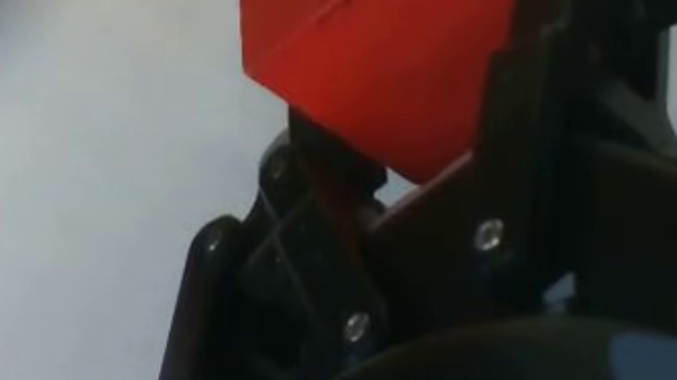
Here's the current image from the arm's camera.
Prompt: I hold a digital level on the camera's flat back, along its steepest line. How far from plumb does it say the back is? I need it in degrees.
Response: Approx. 48 degrees

